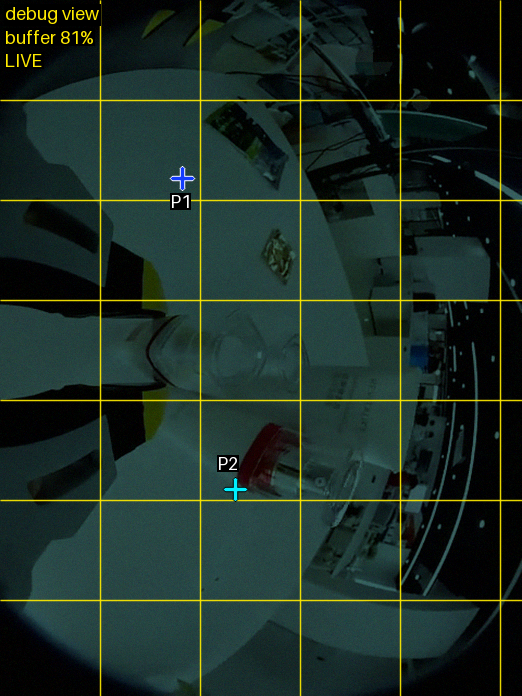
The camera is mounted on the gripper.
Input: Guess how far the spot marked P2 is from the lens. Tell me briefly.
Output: 26.1 cm from the camera.
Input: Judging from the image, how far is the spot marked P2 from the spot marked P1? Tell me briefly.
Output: Straight line: 37.0 cm.
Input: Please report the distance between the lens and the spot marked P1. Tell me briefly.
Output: 17.5 cm from the camera.
